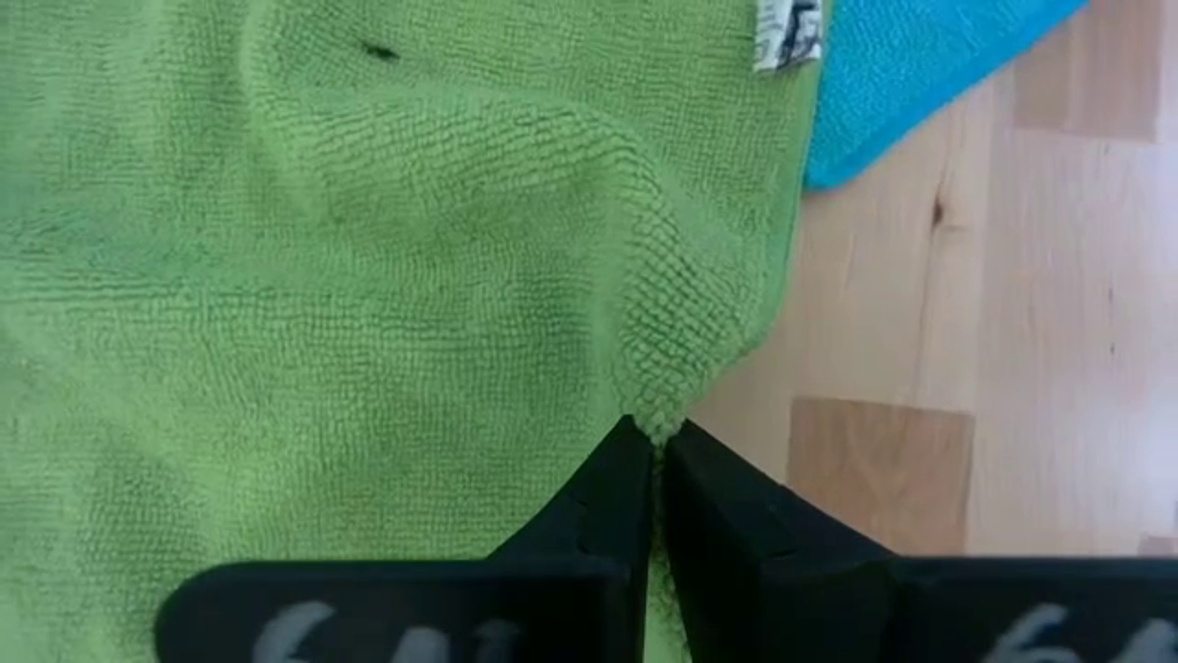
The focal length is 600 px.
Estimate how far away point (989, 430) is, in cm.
14.8
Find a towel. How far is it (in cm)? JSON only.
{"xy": [394, 223], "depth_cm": 12.8}
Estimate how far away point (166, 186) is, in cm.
13.4
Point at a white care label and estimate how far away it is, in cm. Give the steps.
Pixel: (775, 46)
Edge pixels: (755, 35), (821, 35)
Apparent span = 821 − 755 = 66 px
Physical span ≈ 1.5 cm
Depth = focal length × physical span ÷ apparent span = 600 × 1.5 ÷ 66 = 13.6 cm
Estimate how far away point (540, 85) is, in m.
0.14
